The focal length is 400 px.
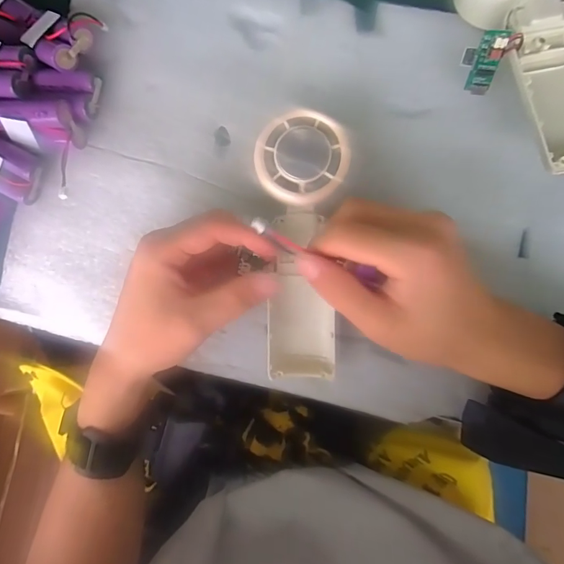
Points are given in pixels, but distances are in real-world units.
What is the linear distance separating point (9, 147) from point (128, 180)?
0.274ft

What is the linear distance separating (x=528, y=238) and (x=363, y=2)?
0.200 metres

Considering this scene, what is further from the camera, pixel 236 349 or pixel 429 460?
pixel 429 460

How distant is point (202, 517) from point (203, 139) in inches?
12.09

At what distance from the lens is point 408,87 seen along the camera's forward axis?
280mm

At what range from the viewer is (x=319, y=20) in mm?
278

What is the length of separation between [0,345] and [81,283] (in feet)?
1.384

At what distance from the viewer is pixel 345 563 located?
28.2cm

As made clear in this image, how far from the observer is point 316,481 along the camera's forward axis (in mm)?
339

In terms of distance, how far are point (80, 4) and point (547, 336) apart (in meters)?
0.381

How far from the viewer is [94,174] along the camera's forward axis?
0.912 ft

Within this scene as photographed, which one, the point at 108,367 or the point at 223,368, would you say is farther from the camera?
the point at 223,368

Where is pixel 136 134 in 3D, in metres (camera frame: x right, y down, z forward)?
(-0.107, -0.108, 0.280)

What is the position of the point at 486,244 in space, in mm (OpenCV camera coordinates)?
(139, -28, 287)

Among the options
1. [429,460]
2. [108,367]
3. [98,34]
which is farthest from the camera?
[429,460]

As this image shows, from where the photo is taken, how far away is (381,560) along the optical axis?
0.276 metres

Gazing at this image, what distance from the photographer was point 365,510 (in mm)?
306

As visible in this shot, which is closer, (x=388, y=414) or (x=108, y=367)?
(x=108, y=367)

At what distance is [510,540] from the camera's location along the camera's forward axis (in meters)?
0.266

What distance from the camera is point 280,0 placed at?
11.03 inches

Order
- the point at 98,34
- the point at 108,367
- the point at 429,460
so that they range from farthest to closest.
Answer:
the point at 429,460 → the point at 98,34 → the point at 108,367

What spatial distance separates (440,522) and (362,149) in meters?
0.263

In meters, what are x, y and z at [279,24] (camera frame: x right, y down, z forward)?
(-0.003, -0.187, 0.280)
